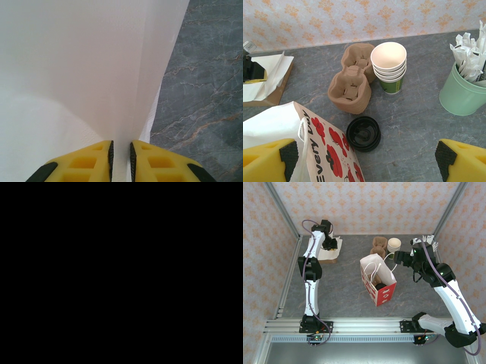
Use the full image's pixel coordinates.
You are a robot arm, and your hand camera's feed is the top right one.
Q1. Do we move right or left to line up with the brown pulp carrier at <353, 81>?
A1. Left

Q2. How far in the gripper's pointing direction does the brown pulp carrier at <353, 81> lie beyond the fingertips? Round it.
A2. 13 inches

